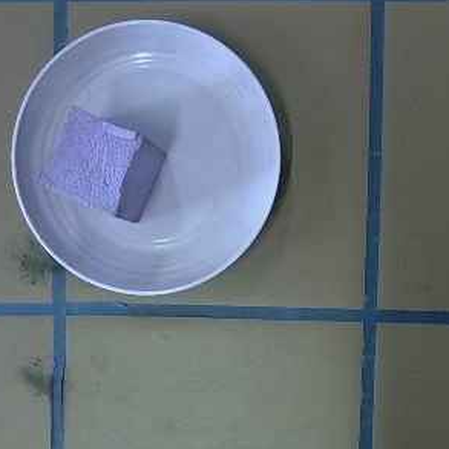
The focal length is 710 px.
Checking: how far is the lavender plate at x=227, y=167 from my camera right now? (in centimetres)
53.3 centimetres
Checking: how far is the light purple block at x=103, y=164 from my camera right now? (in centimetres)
47.7 centimetres
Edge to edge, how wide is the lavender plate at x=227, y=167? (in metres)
0.198 metres
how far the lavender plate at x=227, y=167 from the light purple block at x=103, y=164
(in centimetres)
9.7 centimetres
